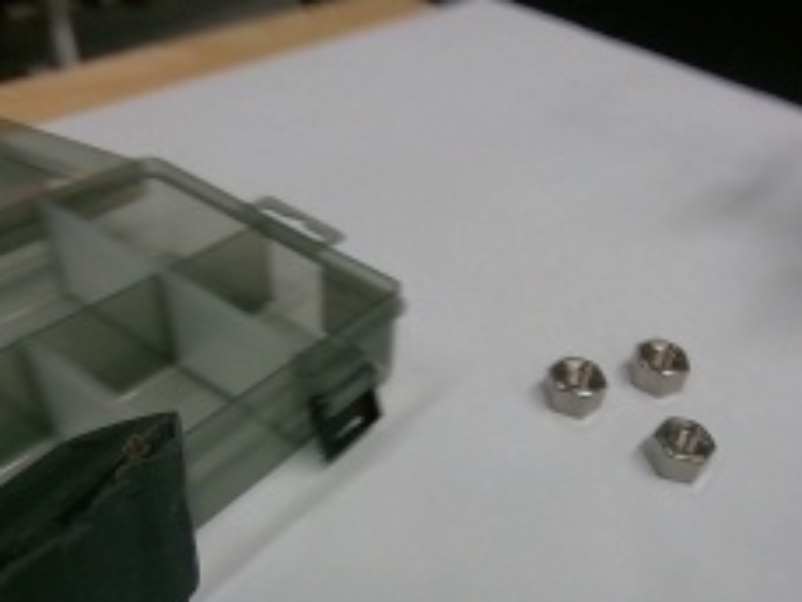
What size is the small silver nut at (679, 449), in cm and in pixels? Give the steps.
True span ≈ 2.2 cm
Edges: (659, 429), (701, 471)
Span in pixels = √((701 - 659)² + (471 - 429)²) = 59 px
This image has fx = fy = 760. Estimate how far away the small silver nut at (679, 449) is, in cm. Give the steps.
Distance = focal length · true span / span in pixels = 760 · 2.2 / 59 = 28.3 cm
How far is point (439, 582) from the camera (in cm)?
22.6
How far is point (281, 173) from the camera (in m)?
0.376
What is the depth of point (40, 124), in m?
0.375
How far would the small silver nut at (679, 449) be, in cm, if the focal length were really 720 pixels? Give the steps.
Distance = focal length · true span / span in pixels = 720 · 2.2 / 59 = 26.8 cm
